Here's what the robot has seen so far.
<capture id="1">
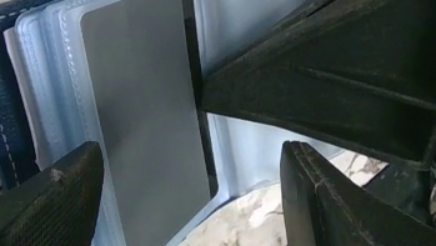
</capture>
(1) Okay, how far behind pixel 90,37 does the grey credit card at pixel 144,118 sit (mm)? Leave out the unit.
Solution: 23
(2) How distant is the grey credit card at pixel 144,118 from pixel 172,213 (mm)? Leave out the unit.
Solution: 39
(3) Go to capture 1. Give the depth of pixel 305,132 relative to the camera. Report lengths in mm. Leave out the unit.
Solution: 187
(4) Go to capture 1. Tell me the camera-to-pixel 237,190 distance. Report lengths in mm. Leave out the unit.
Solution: 222
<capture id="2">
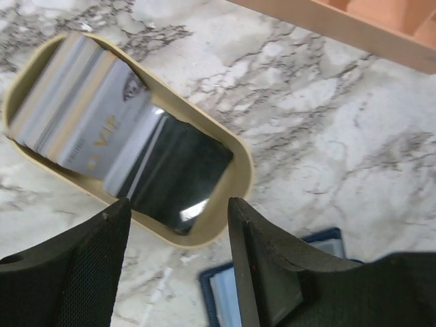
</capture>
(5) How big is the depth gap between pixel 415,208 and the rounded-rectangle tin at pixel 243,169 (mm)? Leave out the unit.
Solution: 104
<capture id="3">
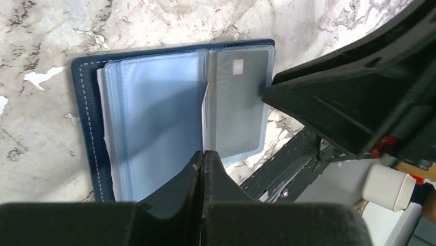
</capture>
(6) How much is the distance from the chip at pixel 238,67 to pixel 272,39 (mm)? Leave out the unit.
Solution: 58
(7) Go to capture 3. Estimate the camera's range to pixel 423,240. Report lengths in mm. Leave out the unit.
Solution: 2068
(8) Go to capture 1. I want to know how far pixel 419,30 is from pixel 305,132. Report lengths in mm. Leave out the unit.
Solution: 50
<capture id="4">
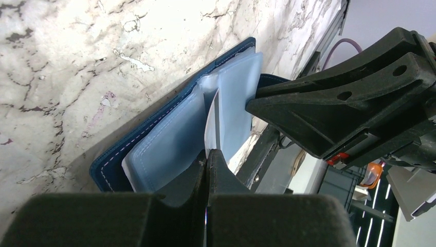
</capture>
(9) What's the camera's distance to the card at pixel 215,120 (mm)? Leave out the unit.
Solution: 158
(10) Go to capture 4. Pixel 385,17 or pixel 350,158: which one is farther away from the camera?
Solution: pixel 385,17
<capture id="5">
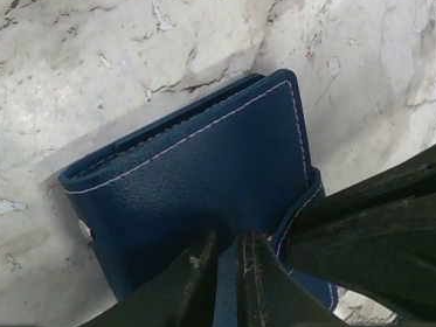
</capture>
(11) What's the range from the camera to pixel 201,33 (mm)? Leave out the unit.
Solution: 150
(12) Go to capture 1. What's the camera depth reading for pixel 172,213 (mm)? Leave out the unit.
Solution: 193
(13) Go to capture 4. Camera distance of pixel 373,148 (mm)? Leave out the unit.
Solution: 163
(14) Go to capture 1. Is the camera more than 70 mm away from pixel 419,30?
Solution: Yes.
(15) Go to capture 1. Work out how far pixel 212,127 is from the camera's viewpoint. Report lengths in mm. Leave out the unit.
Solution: 202
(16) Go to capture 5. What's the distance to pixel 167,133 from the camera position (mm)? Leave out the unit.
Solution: 138
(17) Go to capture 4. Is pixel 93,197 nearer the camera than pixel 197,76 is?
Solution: Yes.
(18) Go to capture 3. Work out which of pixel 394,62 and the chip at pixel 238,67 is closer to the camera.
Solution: pixel 394,62
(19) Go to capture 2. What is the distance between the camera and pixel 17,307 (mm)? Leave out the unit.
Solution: 52
